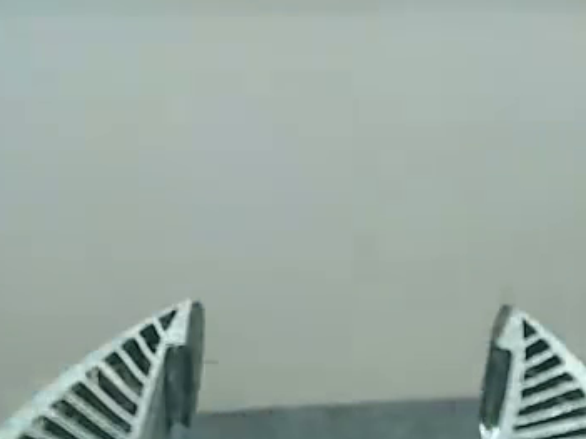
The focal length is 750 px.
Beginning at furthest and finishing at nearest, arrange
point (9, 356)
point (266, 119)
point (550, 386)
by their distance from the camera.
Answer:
1. point (9, 356)
2. point (266, 119)
3. point (550, 386)

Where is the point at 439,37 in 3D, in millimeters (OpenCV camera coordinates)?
(62, -77, 318)

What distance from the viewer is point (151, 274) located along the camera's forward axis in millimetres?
353

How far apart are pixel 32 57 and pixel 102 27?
0.031 meters

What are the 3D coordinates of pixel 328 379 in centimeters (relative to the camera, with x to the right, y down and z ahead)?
(1.8, 8.2, 39.1)

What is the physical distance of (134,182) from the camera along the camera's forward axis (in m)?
0.331

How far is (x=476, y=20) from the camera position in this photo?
316mm

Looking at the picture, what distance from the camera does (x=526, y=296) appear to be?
1.257ft

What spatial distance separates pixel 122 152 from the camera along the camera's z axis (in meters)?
0.325

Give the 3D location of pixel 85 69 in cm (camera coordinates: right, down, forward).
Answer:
(-8.6, -6.2, 30.6)

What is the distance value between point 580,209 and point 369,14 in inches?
5.61

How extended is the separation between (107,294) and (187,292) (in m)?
0.038

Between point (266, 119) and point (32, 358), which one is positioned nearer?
point (266, 119)

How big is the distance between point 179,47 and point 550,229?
0.644 ft

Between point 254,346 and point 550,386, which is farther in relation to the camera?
point 254,346

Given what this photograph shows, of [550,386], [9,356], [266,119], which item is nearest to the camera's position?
[550,386]

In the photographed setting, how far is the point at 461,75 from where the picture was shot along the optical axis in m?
0.327

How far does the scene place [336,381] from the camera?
39.2cm

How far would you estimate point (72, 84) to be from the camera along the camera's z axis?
308mm

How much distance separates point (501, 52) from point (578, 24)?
34mm

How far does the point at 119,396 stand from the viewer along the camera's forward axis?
0.102 m

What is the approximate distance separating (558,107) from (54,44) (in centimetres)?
22.0

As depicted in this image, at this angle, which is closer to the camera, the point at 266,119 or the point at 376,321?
the point at 266,119
